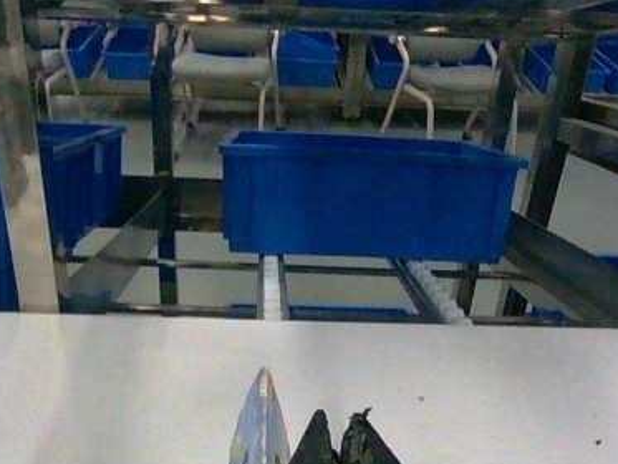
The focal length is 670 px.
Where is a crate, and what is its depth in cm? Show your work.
Pixel: (304, 193)
Endpoints: (224, 190), (508, 202)
Span in the image = √((508 - 224)² + (202 - 190)²) = 284 px
Actual span ≈ 44.8 cm
Depth = focal length × actual span / span in the image = 670 × 44.8 / 284 = 105.7 cm
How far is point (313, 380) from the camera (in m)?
0.564
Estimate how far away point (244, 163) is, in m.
1.015
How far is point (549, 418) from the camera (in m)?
0.534
